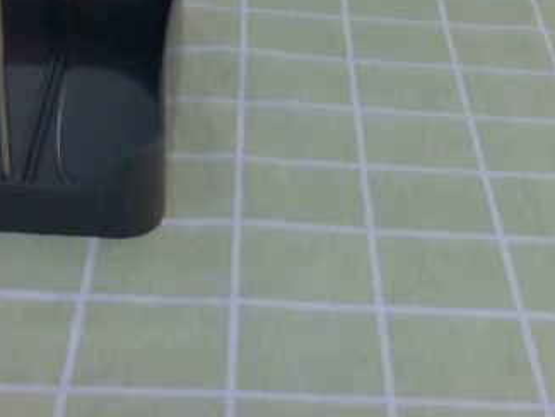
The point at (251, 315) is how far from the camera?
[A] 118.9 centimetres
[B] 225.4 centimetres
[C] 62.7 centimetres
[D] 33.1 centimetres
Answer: D
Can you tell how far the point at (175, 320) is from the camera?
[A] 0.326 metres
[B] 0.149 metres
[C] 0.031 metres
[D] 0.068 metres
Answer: A
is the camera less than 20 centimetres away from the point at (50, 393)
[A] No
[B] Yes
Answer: A
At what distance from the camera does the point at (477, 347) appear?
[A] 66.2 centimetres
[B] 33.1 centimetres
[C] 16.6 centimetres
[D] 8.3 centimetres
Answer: B
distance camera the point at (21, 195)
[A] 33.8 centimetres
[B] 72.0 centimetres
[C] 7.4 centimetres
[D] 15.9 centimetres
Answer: A
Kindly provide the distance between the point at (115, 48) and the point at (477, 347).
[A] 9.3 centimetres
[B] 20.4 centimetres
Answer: B
